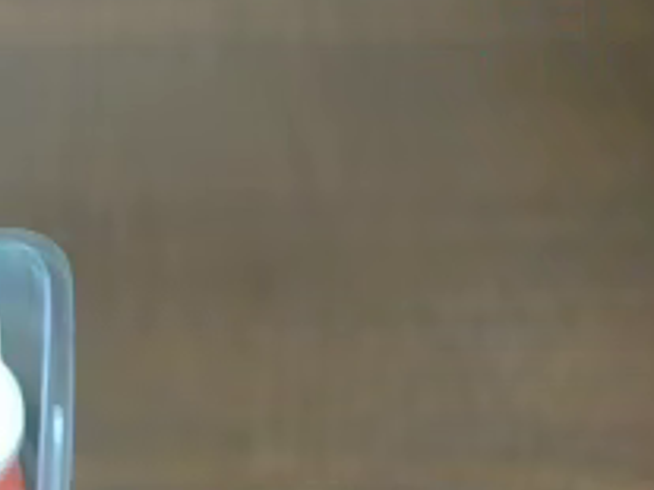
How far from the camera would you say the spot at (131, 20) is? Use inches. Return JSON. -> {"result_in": 21.7}
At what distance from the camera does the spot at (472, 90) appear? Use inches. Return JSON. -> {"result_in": 21.6}
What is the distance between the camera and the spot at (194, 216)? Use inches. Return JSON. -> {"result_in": 18.6}
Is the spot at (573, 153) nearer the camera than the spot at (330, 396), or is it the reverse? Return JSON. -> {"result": "spot at (330, 396)"}
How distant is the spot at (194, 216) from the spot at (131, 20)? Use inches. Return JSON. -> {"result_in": 5.6}
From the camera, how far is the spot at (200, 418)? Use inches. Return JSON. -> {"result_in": 16.0}
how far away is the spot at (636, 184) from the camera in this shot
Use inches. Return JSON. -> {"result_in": 20.6}
